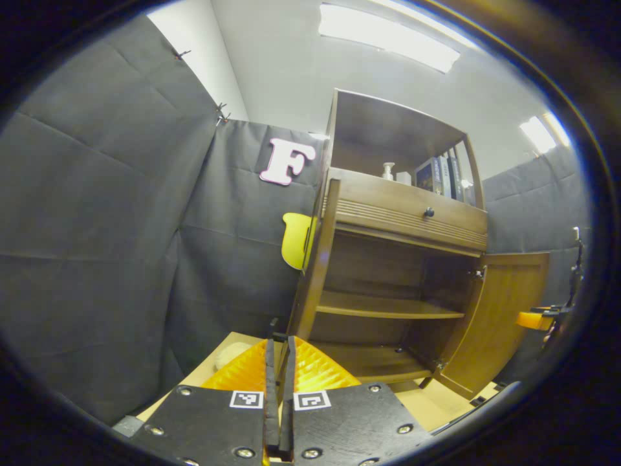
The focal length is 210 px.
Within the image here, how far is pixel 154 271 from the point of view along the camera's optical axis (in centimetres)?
71.2

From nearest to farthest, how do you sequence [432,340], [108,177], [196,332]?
1. [108,177]
2. [432,340]
3. [196,332]

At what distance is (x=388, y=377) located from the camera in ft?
1.687

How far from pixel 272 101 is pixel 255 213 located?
2590 millimetres

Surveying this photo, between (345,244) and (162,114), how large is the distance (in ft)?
3.779

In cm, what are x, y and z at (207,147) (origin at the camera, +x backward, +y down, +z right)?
(-112.8, -64.6, -65.1)

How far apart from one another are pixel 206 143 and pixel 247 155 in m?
0.300

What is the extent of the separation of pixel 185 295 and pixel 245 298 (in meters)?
0.333

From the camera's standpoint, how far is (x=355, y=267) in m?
0.852

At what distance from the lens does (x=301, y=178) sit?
1.235 m

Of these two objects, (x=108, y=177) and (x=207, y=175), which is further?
(x=207, y=175)

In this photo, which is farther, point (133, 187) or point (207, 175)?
point (207, 175)

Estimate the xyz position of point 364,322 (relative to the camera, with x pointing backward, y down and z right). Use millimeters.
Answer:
(-841, 457, 260)

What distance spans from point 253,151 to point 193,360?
154.4cm

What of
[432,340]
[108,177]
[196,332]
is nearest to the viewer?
[108,177]

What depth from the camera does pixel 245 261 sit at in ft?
3.469

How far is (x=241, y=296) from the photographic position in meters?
1.011

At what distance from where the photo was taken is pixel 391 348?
2.591 ft

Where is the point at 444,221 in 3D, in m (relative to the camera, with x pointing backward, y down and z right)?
(-0.536, -0.042, 0.415)

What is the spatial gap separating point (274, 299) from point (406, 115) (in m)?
1.223

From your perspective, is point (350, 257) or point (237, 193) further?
point (237, 193)

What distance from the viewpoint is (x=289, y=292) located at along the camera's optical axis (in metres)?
1.071

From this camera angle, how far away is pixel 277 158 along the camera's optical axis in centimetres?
124.5
